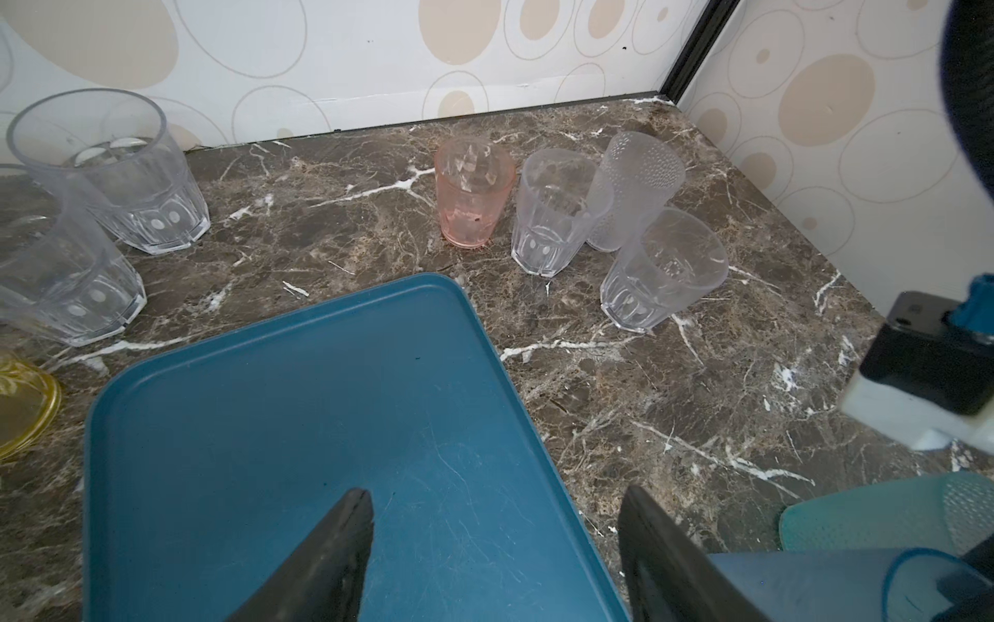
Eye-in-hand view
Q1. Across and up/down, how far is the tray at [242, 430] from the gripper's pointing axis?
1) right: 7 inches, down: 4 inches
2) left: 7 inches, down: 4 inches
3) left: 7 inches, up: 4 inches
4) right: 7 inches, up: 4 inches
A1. 2

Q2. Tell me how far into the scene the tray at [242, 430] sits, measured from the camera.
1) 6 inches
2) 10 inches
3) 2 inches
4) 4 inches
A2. 2

